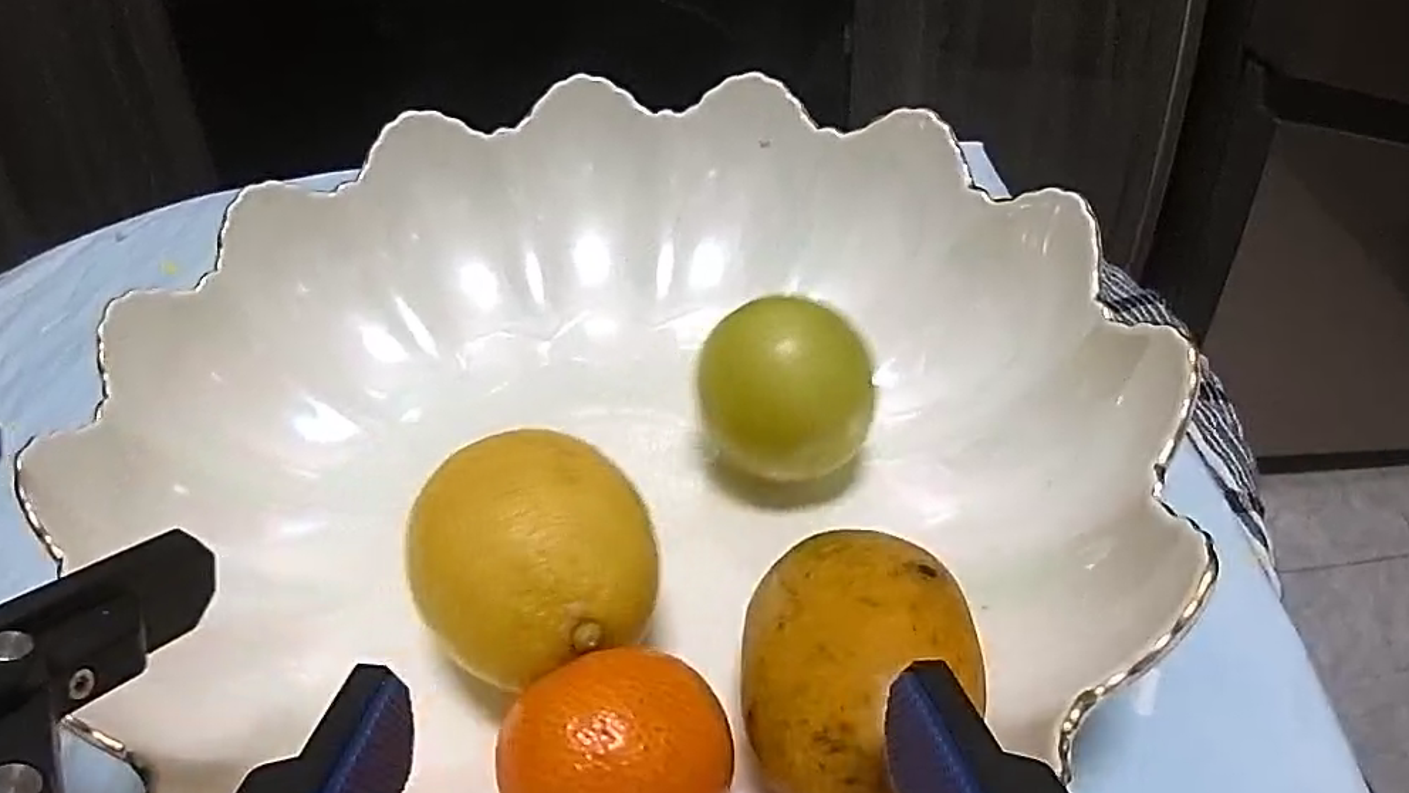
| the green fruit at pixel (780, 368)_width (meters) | 0.04 |
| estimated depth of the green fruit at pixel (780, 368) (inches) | 8 |
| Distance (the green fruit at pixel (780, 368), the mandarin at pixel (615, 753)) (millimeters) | 103 |
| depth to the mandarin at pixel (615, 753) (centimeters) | 14 |
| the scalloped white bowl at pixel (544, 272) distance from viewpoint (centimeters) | 30 |
